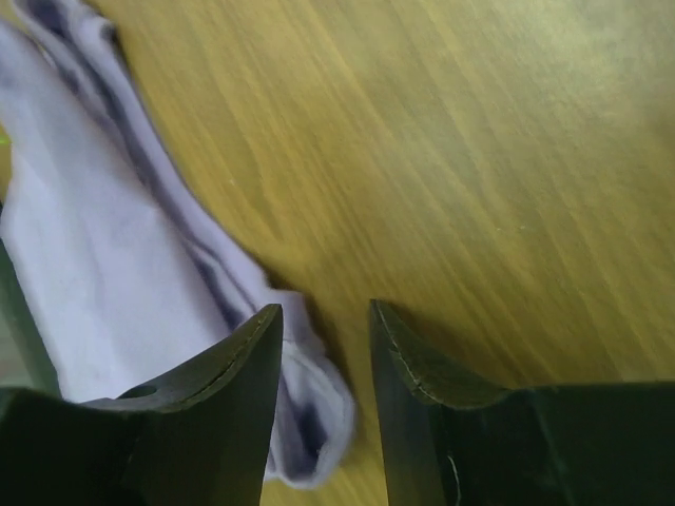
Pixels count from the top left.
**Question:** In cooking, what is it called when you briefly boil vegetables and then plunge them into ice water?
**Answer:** Blanching

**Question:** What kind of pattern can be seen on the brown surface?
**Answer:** Wood grain streaks

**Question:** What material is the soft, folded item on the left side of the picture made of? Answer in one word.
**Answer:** Fabric

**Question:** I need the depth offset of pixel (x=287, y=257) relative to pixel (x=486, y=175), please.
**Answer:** 5.7 centimeters

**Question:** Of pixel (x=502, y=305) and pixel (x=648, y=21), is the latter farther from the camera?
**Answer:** no

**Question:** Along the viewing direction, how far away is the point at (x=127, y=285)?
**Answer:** 20.9 centimeters

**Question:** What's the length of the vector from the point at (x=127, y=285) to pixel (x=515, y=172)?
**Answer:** 18.6 centimeters

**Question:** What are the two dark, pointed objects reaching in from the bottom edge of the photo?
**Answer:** Gripper fingers

